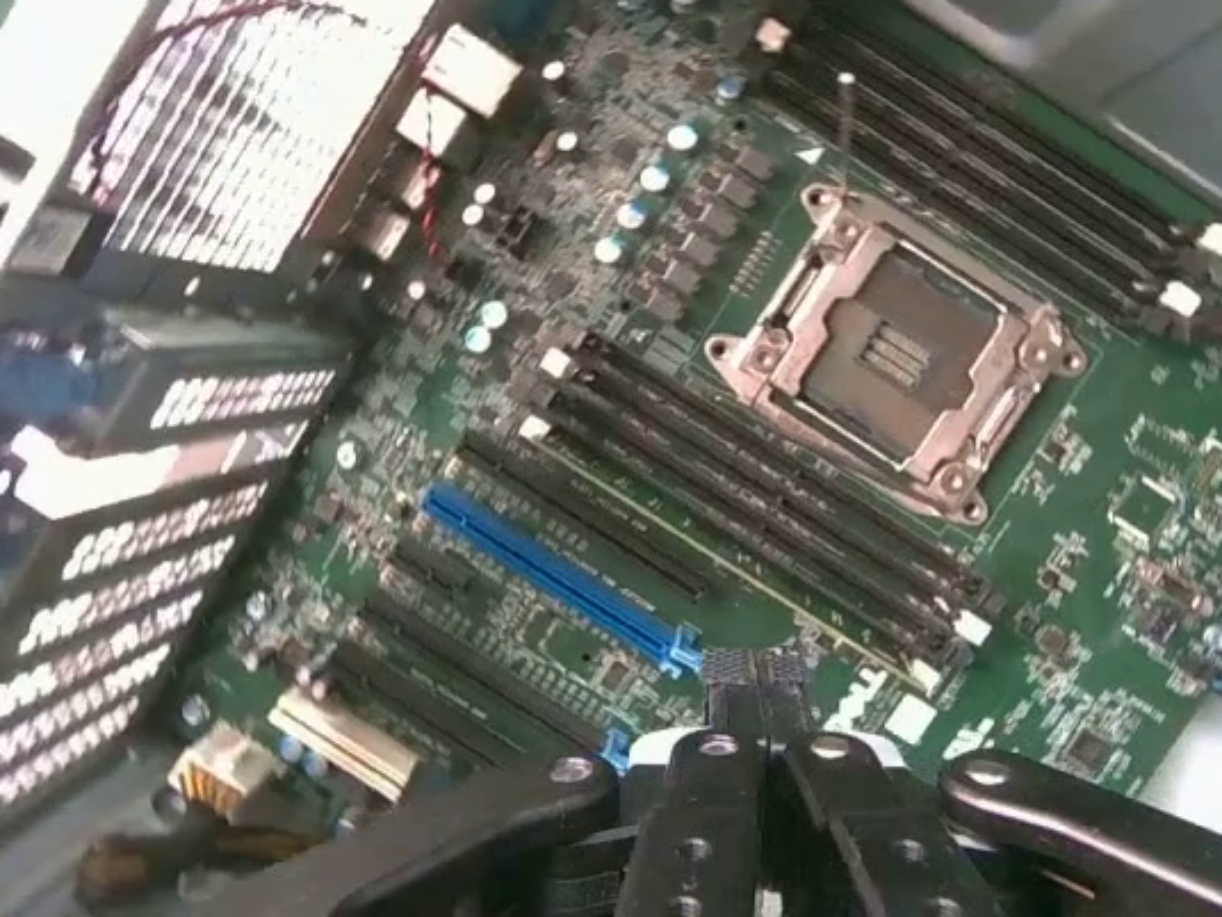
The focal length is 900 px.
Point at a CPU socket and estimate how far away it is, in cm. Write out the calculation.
Pixel: (892, 356)
Opposite edges: (783, 285), (1011, 428)
Span in the image = √((1011 - 783)² + (428 - 285)²) = 269 px
Actual span ≈ 8.3 cm
Distance = focal length × actual span / span in the image = 900 × 8.3 / 269 = 27.8 cm
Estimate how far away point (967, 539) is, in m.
0.285
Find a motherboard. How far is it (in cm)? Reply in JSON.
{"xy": [785, 336], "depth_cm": 28.1}
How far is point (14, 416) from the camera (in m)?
0.177
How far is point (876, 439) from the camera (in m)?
0.281
